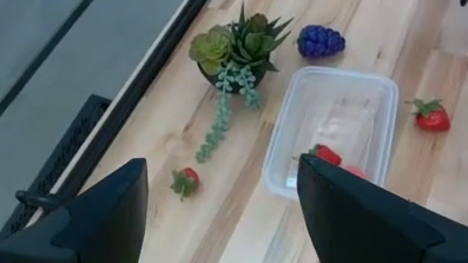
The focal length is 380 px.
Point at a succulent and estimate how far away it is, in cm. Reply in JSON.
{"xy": [211, 47], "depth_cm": 51.2}
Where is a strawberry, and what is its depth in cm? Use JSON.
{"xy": [432, 116], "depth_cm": 43.2}
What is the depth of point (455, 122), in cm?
44.4
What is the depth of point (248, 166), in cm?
49.3
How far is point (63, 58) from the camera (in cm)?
198.1
